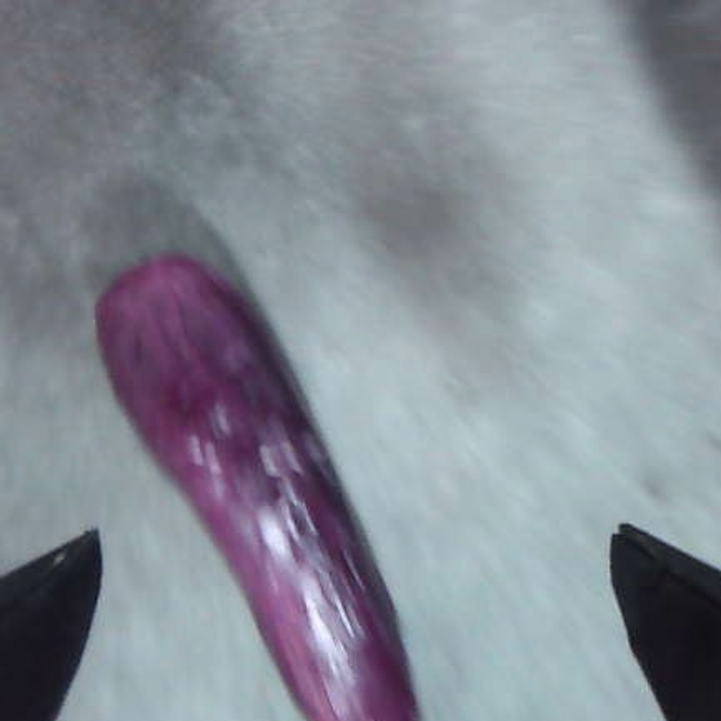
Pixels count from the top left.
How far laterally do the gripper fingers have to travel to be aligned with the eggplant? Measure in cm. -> 2.4 cm to the left
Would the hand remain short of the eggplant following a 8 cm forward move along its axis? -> nope
